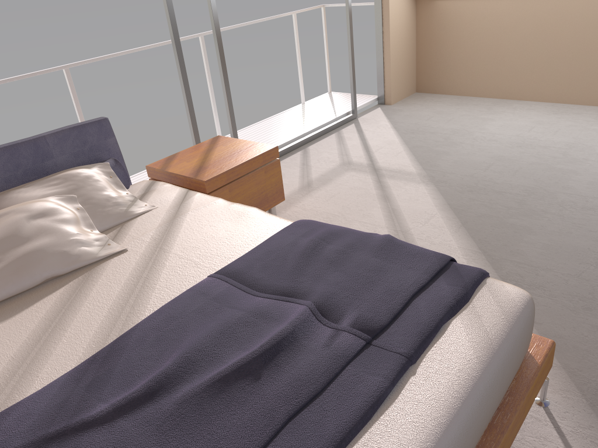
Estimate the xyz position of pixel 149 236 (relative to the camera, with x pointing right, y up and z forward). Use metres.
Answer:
(-0.68, -0.06, 2.35)

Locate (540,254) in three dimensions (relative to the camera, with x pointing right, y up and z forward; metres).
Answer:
(1.36, -0.17, 2.91)

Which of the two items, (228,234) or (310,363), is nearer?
(310,363)

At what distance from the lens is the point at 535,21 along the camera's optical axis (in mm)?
5117

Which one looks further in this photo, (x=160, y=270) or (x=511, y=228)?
(x=511, y=228)

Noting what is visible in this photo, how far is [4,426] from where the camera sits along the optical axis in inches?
54.9

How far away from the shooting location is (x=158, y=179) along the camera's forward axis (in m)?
3.20

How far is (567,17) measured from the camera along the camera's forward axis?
492cm

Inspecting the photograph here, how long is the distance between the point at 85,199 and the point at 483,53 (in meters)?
4.63

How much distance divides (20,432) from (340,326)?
0.92 meters

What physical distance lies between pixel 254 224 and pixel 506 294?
3.65ft

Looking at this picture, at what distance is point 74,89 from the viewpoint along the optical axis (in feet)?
12.9

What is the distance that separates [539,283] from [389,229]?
98cm

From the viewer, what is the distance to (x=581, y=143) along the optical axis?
14.0 ft

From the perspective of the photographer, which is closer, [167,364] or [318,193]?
[167,364]

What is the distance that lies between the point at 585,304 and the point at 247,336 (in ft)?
5.82

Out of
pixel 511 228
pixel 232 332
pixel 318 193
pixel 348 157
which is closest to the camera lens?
pixel 232 332

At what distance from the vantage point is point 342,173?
167 inches

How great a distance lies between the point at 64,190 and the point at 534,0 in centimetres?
473

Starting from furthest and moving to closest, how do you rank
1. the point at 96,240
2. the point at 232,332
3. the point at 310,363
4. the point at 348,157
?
the point at 348,157 > the point at 96,240 > the point at 232,332 > the point at 310,363

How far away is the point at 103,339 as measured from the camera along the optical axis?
1.72 metres

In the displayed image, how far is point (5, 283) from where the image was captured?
6.47ft

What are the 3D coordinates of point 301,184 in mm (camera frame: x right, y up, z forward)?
(21, 315, 4136)
